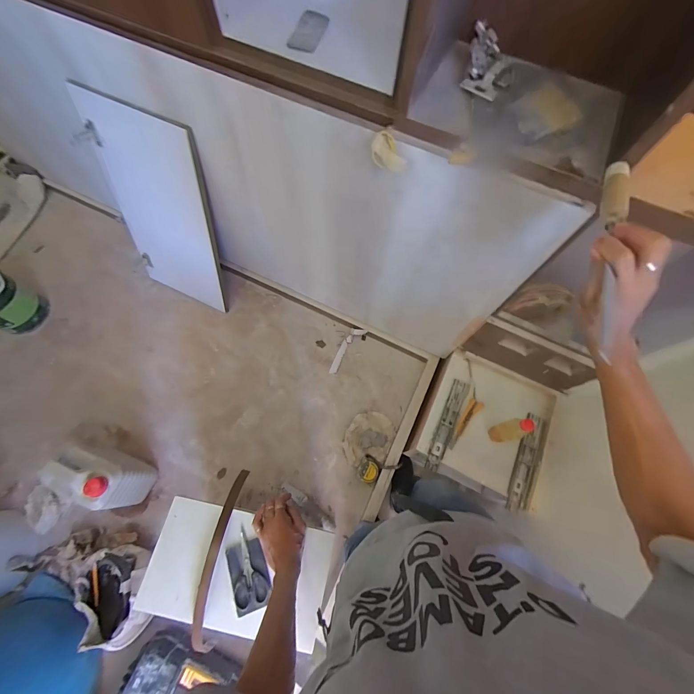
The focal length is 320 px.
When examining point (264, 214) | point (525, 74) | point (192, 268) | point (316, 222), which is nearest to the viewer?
point (525, 74)

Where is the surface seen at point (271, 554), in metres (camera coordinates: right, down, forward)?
(-0.146, 0.401, 0.611)

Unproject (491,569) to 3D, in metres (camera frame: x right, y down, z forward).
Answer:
(0.155, 0.239, 0.339)

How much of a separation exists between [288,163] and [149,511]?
1068 mm

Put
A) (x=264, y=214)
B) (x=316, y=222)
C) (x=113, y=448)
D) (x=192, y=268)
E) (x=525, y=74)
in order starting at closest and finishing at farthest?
(x=525, y=74)
(x=316, y=222)
(x=264, y=214)
(x=113, y=448)
(x=192, y=268)

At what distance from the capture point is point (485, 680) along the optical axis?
7.41 inches

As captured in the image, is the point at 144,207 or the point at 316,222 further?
the point at 144,207

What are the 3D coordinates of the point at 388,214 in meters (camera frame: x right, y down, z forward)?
(0.089, -0.282, 0.674)

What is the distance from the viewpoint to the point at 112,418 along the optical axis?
1126 mm

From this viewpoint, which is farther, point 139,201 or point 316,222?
point 139,201

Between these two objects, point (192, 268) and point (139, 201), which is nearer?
point (139, 201)

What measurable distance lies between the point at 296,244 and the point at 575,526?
107.4 cm

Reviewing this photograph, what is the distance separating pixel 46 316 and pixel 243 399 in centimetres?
84.6

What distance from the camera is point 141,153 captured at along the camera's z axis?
98.4 centimetres

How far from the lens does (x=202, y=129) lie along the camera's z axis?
2.395 ft

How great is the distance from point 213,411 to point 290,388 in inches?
10.30

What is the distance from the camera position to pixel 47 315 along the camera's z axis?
3.919 ft

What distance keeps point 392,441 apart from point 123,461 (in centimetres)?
88.6

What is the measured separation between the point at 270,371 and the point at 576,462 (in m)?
0.959

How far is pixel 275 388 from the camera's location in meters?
1.099

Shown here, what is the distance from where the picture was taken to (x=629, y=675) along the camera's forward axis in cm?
17.1

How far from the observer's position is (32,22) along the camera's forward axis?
0.699m

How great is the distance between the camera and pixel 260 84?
22.60 inches
